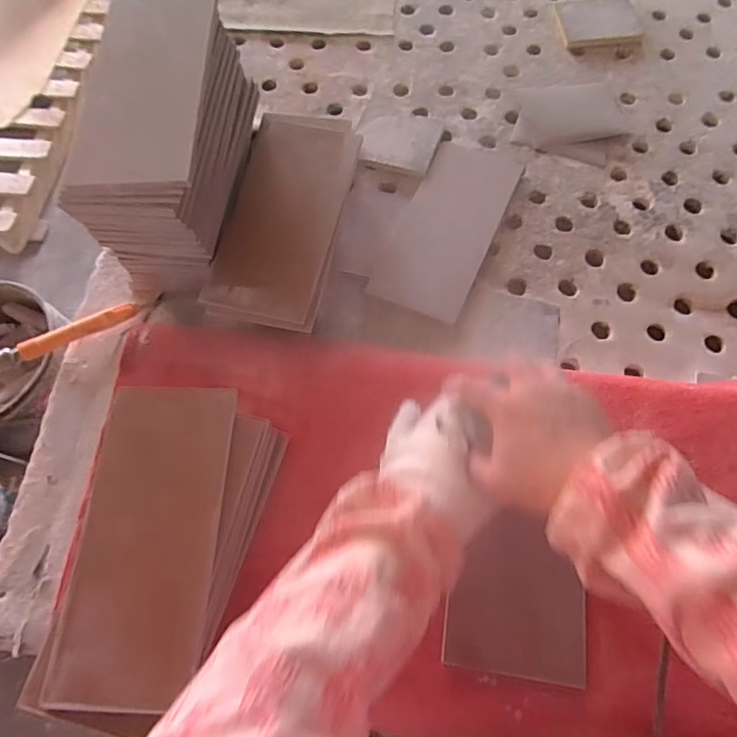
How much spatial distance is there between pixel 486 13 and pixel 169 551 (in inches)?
36.79

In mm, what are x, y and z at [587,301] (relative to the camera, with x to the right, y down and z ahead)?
(276, -85, 642)

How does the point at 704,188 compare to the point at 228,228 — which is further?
the point at 704,188

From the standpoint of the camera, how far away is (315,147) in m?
0.644

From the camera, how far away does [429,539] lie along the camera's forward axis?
368 mm

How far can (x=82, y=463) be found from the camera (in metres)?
0.541

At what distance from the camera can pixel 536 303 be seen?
64.0cm

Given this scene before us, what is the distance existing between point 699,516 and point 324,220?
0.469m

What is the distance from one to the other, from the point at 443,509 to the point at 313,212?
0.382m

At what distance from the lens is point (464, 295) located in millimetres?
652

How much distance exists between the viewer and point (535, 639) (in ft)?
1.493

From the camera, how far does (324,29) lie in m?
0.853

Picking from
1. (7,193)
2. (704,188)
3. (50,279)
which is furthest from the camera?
(50,279)

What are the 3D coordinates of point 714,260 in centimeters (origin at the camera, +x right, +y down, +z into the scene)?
(44.7, -13.9, 66.0)

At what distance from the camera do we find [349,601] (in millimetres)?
322

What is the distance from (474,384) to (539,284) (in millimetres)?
306

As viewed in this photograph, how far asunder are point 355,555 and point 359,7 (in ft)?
2.969

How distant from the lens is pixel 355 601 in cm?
32.3

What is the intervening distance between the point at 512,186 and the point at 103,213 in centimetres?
51.7

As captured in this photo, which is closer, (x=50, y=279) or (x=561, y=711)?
(x=561, y=711)

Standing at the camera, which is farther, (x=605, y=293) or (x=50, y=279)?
(x=50, y=279)

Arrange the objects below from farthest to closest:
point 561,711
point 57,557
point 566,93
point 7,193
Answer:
point 7,193
point 566,93
point 57,557
point 561,711

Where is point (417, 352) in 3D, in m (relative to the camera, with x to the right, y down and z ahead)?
(0.058, -0.019, 0.609)
